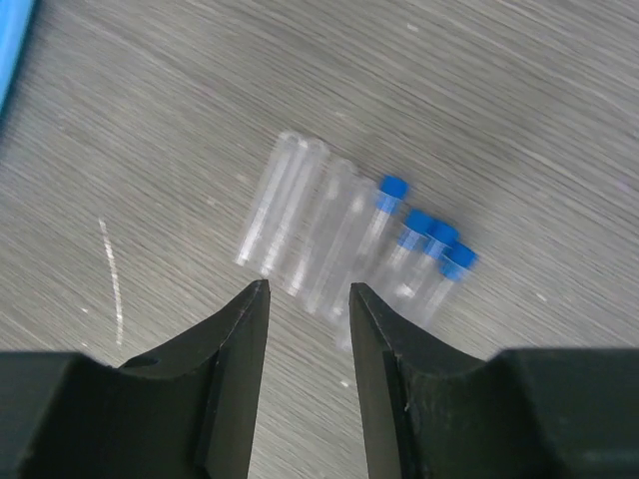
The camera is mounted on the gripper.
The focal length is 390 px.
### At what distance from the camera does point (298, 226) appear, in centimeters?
Seen from the camera, point (298, 226) lies at a depth of 21.4 centimeters.

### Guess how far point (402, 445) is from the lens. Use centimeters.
Relative to the camera, point (402, 445) sits at a depth of 6.7 centimeters.

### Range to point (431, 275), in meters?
Point (431, 275) sits 0.203 meters from the camera.

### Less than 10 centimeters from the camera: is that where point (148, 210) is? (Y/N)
N

